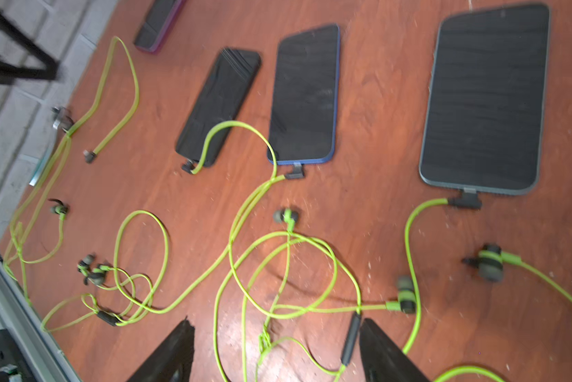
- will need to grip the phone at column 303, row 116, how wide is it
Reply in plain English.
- The phone at column 303, row 116 is approximately 7.0 centimeters in width.
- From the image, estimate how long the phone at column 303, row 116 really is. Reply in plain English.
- At its longest, the phone at column 303, row 116 measures roughly 14.6 centimeters.
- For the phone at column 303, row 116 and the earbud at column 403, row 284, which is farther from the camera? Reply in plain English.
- Comparing the earbud at column 403, row 284 and the phone at column 303, row 116, the more distant object is the phone.
